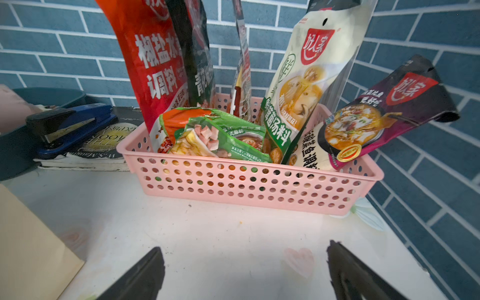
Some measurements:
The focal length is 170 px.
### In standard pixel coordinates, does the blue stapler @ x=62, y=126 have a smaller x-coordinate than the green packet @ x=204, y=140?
Yes

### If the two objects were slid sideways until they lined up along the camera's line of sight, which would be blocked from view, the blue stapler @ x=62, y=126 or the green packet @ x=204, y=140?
The blue stapler

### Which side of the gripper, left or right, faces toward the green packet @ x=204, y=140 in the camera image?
Left

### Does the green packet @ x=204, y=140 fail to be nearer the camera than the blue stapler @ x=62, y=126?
No

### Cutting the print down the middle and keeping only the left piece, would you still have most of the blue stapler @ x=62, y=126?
Yes

